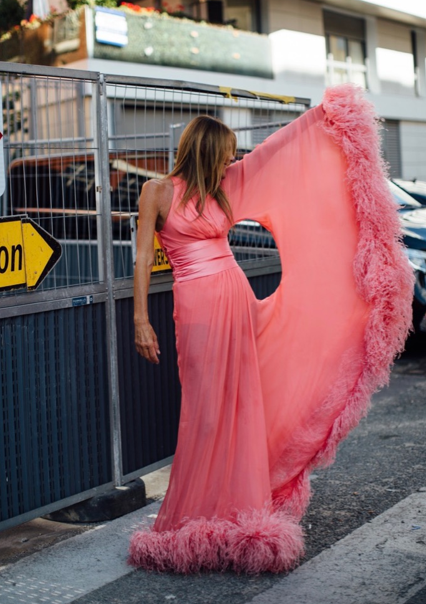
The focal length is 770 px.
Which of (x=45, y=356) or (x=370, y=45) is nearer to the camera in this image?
(x=45, y=356)

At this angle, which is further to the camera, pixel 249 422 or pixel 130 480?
pixel 130 480

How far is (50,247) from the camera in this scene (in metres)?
3.81

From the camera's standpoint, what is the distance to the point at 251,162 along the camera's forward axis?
3.72 meters

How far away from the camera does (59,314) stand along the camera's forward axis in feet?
12.8

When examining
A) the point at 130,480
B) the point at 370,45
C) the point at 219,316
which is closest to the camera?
the point at 219,316

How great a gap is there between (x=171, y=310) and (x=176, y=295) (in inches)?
40.1

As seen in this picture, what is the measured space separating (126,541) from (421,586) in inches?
55.5

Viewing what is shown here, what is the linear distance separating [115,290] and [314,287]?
44.5 inches

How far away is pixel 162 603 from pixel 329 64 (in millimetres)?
19536

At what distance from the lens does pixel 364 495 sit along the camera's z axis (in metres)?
4.23

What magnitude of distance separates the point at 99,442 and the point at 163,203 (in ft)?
4.54

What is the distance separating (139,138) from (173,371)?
12.9ft

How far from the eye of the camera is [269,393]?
3.70 meters

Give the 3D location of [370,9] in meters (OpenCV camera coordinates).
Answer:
(4.39, -8.13, 21.54)

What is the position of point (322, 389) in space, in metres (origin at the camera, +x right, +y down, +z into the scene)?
(0.51, 0.41, 3.62)

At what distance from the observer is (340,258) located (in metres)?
3.65

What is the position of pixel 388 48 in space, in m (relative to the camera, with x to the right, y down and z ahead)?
(5.14, -7.40, 22.65)

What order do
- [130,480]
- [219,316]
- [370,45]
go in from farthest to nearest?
[370,45]
[130,480]
[219,316]

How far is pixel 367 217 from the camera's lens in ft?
11.6

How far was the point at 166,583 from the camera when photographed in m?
3.25

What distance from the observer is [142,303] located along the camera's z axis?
3466 millimetres
